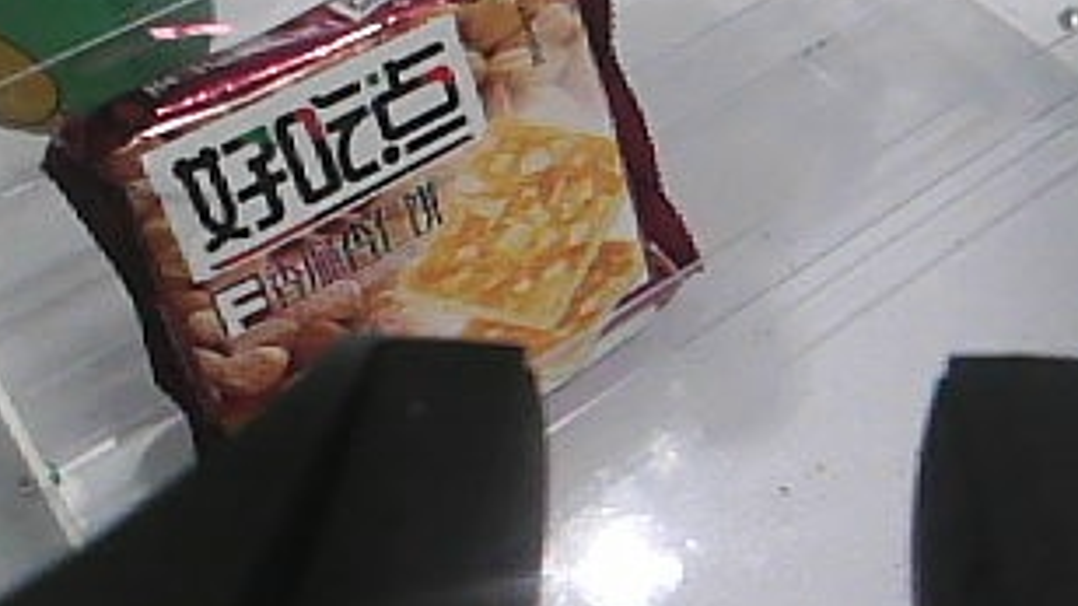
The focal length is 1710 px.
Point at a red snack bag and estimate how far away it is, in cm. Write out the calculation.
Pixel: (418, 159)
Opposite edges: (144, 333), (634, 100)
Size in the image = sqrt((634 - 144)**2 + (333 - 100)**2) = 543 px
Actual size ~ 13.7 cm
Depth = focal length * actual size / size in the image = 1710 * 13.7 / 543 = 43.1 cm
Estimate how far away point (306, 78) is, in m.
0.395
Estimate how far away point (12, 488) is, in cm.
46.1
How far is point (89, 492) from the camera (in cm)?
45.5
